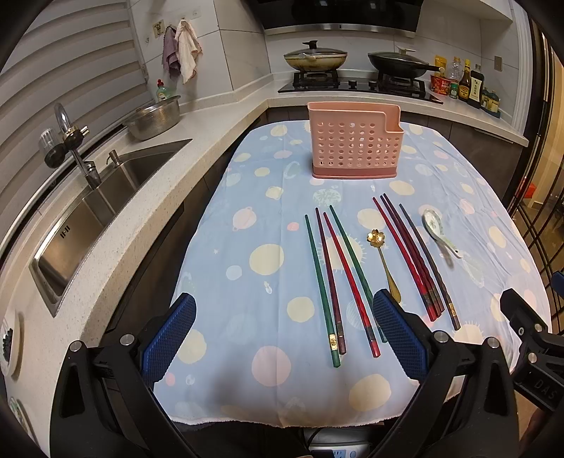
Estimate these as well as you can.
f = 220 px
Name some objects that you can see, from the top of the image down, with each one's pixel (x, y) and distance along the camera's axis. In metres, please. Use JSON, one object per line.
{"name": "black frying pan", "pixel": [399, 65], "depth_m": 0.664}
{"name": "gas stove", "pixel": [302, 81], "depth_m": 0.893}
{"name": "pink plastic basket", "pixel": [350, 140], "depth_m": 0.360}
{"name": "white ceramic spoon", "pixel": [432, 222], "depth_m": 0.309}
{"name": "gold flower spoon", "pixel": [376, 238], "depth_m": 0.302}
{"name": "red chopstick", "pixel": [420, 265], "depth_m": 0.264}
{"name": "red chopstick", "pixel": [423, 291], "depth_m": 0.236}
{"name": "red chopstick", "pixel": [370, 335], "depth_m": 0.216}
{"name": "green chopstick", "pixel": [332, 340], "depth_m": 0.220}
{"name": "red chopstick", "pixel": [341, 342], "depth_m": 0.215}

